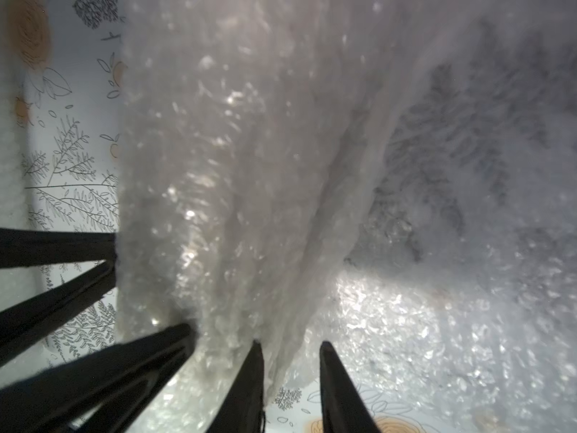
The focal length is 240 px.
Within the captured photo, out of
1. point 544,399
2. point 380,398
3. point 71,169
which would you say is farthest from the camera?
point 71,169

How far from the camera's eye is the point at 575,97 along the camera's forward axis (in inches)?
3.14

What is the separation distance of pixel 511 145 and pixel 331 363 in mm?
97

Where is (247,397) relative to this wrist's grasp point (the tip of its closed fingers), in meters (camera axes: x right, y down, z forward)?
(-0.013, -0.003, -0.025)

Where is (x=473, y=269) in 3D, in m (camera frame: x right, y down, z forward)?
(0.079, 0.021, 0.103)

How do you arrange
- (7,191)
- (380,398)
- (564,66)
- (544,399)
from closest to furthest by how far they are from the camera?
(564,66) < (544,399) < (380,398) < (7,191)

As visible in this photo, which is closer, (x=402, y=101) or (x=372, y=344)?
(x=402, y=101)

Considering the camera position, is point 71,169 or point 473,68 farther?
point 71,169

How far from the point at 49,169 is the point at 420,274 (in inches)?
10.21

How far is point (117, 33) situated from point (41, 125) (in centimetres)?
9.8

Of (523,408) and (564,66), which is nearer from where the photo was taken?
(564,66)

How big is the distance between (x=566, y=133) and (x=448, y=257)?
0.180ft

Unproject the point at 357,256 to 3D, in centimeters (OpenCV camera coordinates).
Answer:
(3.4, 1.8, 11.8)

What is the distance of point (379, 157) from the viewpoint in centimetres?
10.3

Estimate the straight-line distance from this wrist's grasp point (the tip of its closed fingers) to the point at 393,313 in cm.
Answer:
5.7

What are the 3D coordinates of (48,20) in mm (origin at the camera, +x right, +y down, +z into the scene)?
(-145, -110, 147)

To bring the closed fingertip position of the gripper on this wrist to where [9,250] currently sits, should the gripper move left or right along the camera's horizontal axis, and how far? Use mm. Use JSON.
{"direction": "left", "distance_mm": 88}

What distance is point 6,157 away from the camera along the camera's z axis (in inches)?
7.69

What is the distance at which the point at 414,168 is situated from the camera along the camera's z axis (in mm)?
101

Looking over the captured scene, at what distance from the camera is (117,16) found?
0.130 meters

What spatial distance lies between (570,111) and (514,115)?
1.5 centimetres

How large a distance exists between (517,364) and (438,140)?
3.90 inches

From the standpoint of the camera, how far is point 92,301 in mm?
102

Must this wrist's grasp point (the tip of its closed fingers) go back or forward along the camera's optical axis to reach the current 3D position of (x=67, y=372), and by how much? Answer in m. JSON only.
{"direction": "back", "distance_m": 0.040}

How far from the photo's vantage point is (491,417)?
117mm

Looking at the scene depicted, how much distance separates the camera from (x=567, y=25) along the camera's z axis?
7.6 cm

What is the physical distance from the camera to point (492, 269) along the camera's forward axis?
0.329 feet
